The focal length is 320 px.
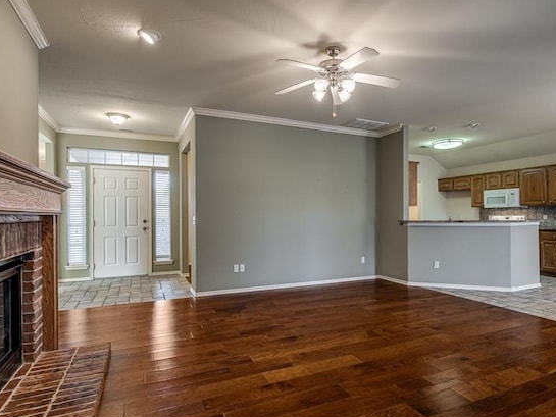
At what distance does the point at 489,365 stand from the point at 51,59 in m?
4.69

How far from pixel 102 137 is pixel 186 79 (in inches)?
122

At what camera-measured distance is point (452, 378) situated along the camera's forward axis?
2.18m

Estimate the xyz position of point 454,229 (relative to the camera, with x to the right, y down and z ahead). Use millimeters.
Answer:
(2826, 346, 5016)

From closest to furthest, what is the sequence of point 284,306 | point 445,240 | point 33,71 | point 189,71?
1. point 33,71
2. point 189,71
3. point 284,306
4. point 445,240

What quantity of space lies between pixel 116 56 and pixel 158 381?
113 inches

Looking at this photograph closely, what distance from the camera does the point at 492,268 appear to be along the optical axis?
4.81m

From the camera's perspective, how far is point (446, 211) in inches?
336

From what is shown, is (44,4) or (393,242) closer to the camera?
(44,4)

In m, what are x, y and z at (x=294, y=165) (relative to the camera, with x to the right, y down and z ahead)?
(0.27, -0.70, 5.23)

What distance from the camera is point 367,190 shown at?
19.0 ft

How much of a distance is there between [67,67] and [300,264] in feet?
12.9

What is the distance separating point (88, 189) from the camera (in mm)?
5641

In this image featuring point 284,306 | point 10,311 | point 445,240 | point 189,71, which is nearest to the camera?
point 10,311

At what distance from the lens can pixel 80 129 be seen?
559cm

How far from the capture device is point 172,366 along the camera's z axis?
242 centimetres

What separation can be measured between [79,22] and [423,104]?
157 inches

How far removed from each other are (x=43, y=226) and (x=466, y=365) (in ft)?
11.4

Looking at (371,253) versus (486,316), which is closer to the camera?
(486,316)

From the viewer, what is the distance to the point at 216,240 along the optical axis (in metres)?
4.65

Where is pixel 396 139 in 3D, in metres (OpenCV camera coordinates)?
(2.07, -1.21, 5.54)

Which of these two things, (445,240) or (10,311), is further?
(445,240)

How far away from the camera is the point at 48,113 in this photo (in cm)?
479
